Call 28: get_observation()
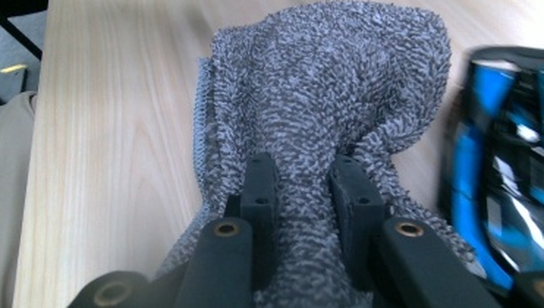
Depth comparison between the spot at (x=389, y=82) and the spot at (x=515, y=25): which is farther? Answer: The spot at (x=515, y=25)
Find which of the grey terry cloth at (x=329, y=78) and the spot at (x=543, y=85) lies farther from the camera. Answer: The spot at (x=543, y=85)
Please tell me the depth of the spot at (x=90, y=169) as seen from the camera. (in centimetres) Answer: 20 centimeters
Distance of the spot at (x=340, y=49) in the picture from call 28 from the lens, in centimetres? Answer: 11 centimeters
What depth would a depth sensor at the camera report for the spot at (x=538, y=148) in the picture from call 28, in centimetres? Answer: 13 centimeters
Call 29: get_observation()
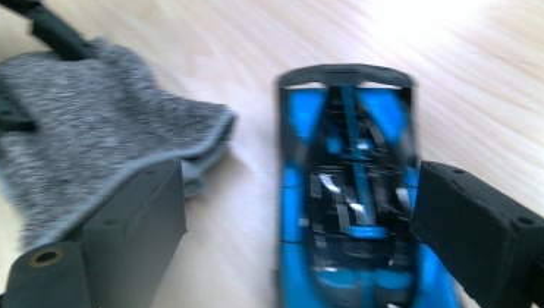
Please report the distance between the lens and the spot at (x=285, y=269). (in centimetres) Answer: 12 centimeters
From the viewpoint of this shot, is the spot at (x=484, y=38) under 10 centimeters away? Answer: No
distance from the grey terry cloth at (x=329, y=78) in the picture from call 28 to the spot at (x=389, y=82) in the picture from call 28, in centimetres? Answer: 2 centimeters
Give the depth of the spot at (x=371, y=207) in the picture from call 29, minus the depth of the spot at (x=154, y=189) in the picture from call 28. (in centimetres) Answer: -6 centimeters
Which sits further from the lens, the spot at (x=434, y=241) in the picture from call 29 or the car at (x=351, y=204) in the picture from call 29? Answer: The car at (x=351, y=204) in the picture from call 29
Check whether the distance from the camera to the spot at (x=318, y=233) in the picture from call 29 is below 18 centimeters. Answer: Yes
